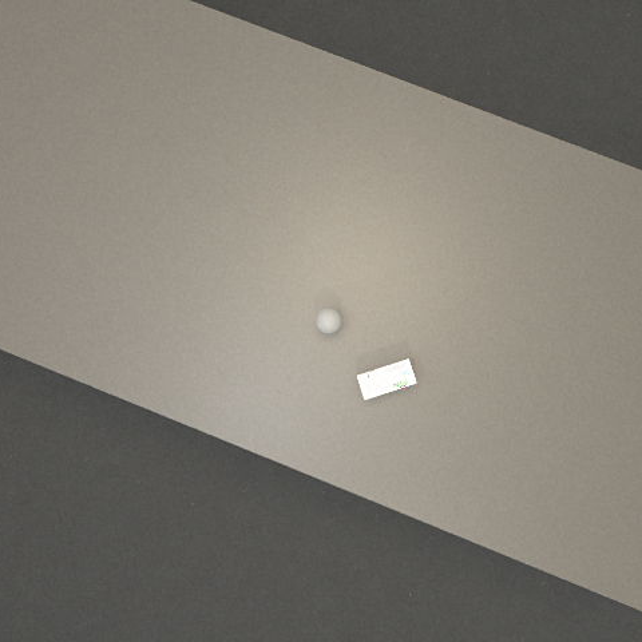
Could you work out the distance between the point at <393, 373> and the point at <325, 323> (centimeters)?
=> about 13.2 centimetres
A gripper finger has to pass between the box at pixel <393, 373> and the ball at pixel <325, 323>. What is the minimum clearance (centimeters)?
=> about 7.6 centimetres
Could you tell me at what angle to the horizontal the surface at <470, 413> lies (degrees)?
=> about 0 deg
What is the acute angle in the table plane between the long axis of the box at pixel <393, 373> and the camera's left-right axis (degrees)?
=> about 18 deg
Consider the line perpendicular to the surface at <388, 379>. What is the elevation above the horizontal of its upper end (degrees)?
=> about 90 deg
